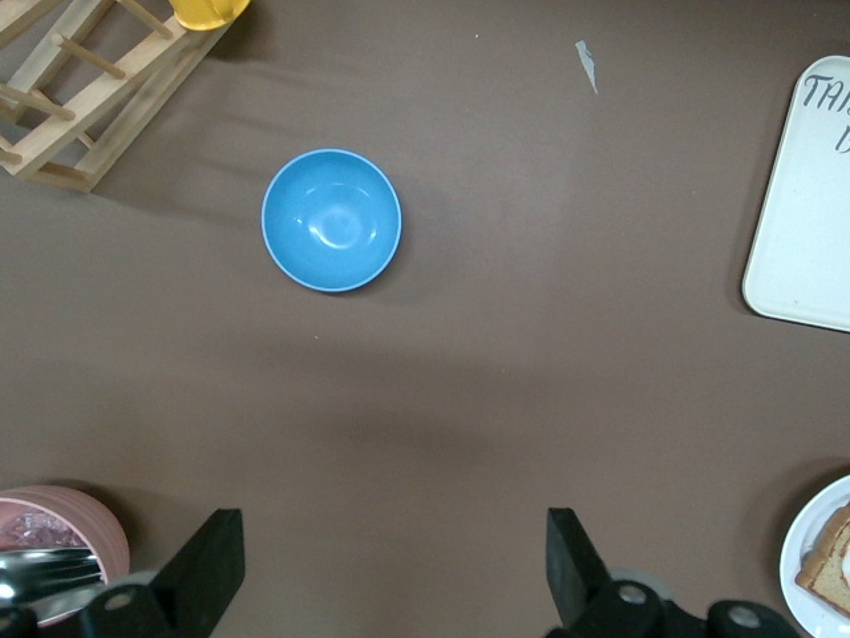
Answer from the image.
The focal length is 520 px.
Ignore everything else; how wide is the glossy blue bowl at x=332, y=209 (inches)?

5.3 inches

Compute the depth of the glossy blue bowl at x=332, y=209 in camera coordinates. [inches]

20.9 inches

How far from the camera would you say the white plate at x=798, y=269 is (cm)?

54.1 centimeters

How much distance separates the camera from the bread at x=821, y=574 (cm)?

54.8 centimeters

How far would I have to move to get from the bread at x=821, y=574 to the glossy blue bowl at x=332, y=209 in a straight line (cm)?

64.9 centimeters

